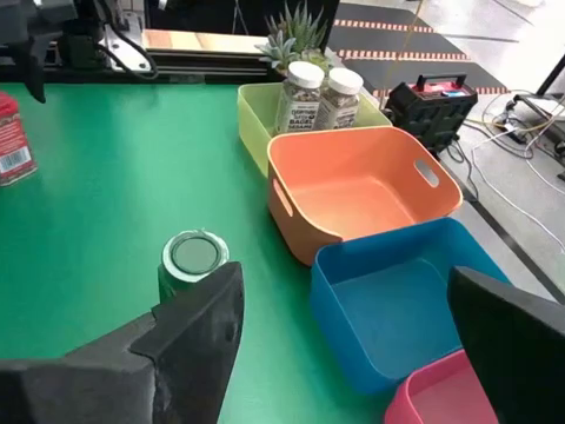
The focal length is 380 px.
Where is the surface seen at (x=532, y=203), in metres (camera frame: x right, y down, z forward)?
(1.398, -0.049, 2.008)

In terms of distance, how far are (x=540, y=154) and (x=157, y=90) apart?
266.5 centimetres

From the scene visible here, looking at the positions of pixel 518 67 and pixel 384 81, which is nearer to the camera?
pixel 384 81

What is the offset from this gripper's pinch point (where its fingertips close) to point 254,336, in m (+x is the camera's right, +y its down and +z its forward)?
(-0.044, 0.093, 0.238)

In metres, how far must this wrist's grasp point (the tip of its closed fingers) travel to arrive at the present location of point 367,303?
0.296

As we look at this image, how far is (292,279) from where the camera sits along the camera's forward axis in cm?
39.5

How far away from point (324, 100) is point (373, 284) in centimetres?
25.1

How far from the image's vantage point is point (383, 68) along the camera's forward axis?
296.9 cm

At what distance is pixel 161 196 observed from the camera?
43.9 centimetres

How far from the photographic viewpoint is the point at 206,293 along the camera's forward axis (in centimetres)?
8.5

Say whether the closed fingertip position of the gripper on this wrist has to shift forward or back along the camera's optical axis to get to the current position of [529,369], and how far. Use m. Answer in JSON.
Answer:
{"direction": "back", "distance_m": 0.038}

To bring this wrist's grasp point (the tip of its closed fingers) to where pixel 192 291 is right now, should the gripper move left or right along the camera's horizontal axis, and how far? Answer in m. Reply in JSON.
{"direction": "left", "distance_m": 0.040}

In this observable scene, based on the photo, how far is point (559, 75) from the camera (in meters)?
2.892

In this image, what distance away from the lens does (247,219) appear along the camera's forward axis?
440mm

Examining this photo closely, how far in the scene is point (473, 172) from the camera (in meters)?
2.118

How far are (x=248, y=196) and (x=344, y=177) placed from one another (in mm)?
130

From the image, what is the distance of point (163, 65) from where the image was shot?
616 millimetres

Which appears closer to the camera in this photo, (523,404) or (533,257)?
(523,404)

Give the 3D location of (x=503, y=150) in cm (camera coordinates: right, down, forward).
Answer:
(143.8, -40.3, 236.1)

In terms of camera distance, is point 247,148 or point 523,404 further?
point 247,148

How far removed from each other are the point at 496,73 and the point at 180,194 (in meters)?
3.875

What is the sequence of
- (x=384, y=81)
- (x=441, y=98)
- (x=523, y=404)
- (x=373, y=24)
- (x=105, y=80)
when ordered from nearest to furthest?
(x=523, y=404)
(x=105, y=80)
(x=441, y=98)
(x=384, y=81)
(x=373, y=24)

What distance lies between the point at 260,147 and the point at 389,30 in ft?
12.098

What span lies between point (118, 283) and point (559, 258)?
6.676 feet

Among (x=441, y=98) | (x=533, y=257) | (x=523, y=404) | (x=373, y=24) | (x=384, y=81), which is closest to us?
(x=523, y=404)

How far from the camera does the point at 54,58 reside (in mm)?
548

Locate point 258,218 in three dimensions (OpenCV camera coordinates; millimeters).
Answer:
(-27, 8, 445)
